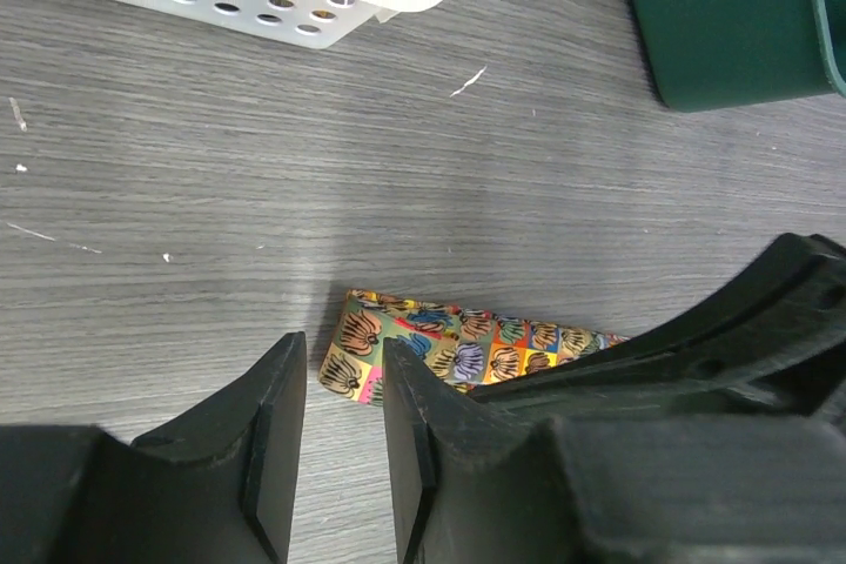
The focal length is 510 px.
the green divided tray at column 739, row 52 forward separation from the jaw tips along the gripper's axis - 6 inches.
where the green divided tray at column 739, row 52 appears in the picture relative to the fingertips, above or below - Above.
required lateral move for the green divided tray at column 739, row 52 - Right.
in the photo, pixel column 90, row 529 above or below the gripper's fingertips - Below.
